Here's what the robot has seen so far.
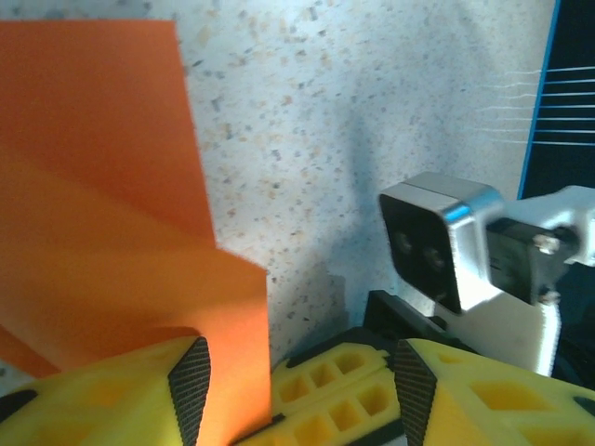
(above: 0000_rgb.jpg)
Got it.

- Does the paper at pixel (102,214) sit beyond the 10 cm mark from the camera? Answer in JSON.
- {"estimate": false}
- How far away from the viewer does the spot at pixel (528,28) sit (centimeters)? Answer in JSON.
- {"estimate_cm": 38.4}
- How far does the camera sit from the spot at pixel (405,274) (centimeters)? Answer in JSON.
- {"estimate_cm": 14.6}
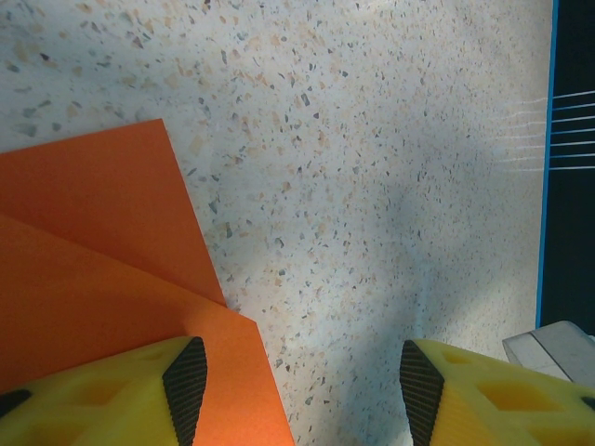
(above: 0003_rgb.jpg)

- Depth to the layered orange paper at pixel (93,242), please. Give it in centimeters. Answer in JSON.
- {"estimate_cm": 7.7}
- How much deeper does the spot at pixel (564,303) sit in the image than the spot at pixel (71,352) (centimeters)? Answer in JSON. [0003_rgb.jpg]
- {"estimate_cm": 47.6}
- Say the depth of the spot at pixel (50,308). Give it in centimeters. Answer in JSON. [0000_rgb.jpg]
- {"estimate_cm": 7.3}
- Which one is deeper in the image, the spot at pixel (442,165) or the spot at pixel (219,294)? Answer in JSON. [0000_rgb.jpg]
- {"estimate": "spot at pixel (442,165)"}
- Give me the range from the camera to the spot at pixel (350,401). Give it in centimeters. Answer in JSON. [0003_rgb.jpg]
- {"estimate_cm": 16.2}
